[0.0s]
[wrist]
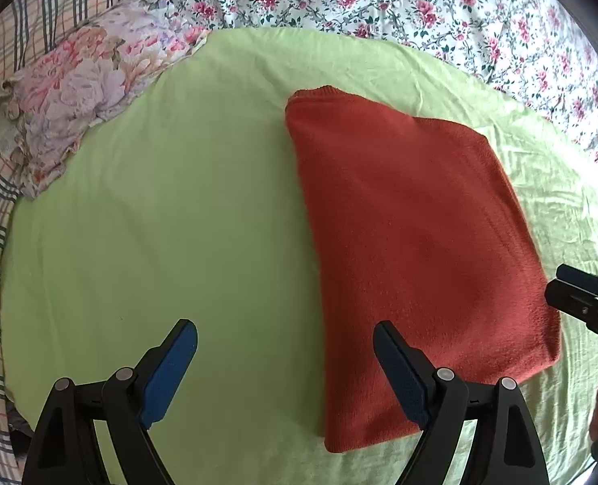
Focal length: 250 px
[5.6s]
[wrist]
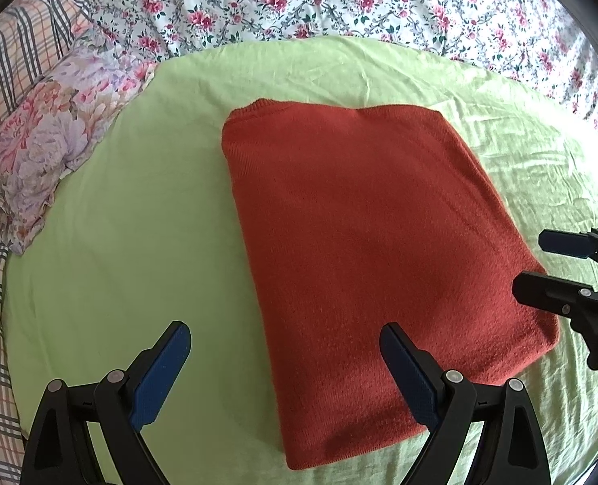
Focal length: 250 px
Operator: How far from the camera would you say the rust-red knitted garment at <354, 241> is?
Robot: 17.1 centimeters
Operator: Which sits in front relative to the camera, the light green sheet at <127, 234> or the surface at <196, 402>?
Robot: The surface at <196, 402>
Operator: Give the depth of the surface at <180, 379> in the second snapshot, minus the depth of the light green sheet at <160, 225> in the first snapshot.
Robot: -5.1 centimeters
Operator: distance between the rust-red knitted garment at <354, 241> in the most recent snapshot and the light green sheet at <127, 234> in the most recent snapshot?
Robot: 23.6 centimeters
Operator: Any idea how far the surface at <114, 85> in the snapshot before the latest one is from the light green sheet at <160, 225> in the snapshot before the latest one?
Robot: 34.6 centimeters
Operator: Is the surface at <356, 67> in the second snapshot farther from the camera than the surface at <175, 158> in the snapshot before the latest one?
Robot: Yes
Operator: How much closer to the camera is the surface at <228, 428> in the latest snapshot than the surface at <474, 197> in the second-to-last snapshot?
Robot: 5.1 centimeters
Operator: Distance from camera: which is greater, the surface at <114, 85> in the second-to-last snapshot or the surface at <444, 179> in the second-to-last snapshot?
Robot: The surface at <114, 85> in the second-to-last snapshot
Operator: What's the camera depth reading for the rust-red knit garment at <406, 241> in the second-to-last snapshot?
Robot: 17.2 centimeters
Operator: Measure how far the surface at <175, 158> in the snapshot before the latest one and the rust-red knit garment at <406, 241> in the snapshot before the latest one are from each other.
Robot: 25.3 centimeters
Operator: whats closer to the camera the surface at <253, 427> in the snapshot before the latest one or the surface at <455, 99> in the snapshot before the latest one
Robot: The surface at <253, 427> in the snapshot before the latest one
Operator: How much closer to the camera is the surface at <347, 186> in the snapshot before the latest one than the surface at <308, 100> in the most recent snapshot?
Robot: 10.3 centimeters
